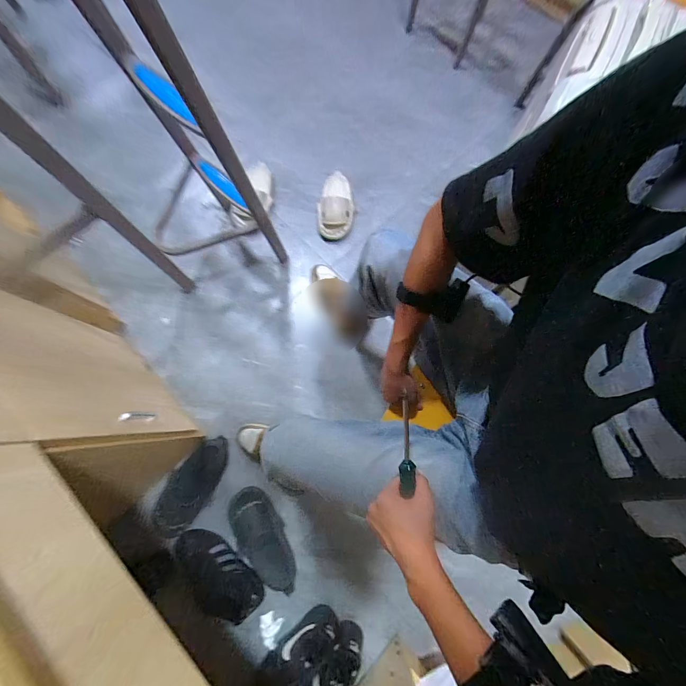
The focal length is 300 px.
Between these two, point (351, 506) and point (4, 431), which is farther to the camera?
point (351, 506)

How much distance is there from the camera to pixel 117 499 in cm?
82.5

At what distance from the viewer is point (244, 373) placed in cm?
100.3

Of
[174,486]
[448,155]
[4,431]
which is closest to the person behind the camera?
[4,431]

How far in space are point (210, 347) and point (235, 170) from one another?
1.873ft

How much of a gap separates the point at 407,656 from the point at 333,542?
0.31 m

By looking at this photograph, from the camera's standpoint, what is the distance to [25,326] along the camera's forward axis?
600 mm

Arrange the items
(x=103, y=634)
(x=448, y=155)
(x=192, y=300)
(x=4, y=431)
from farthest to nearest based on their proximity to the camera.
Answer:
(x=448, y=155)
(x=192, y=300)
(x=4, y=431)
(x=103, y=634)

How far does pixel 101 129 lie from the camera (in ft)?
4.29

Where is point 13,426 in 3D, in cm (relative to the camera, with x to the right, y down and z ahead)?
(-44.4, 11.2, 40.7)

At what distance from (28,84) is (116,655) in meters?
1.94

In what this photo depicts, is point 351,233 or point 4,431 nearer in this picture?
point 4,431

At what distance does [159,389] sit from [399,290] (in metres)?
0.75

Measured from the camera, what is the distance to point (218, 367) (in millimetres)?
1013

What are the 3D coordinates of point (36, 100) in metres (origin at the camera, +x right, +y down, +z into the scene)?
(-1.274, -1.010, 1.255)

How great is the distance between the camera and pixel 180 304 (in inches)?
40.99

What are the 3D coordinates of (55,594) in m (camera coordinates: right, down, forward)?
(-0.278, 0.243, 0.291)

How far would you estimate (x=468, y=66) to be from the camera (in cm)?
125.2

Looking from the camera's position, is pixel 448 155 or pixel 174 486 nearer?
pixel 174 486

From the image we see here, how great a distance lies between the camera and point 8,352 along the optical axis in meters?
0.51

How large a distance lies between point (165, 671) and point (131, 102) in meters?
1.66

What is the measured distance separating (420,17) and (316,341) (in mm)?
1383

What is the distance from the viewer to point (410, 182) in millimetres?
1191
